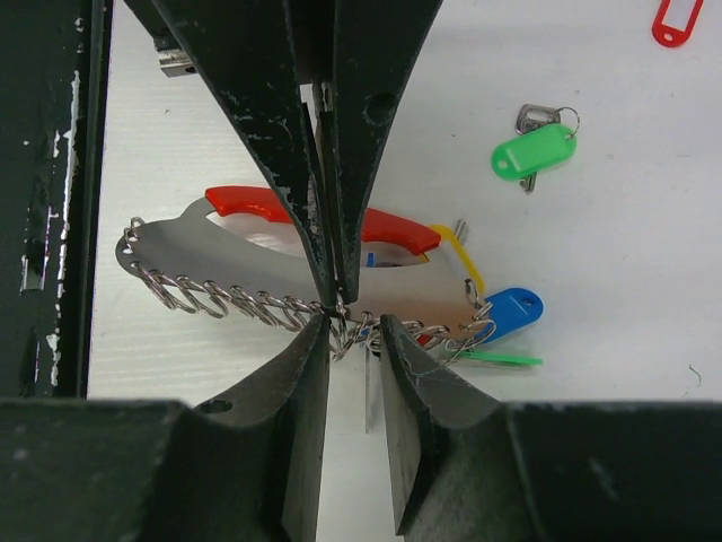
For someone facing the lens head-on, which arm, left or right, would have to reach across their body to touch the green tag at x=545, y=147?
right
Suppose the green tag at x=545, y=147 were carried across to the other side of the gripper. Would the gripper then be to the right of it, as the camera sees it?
yes
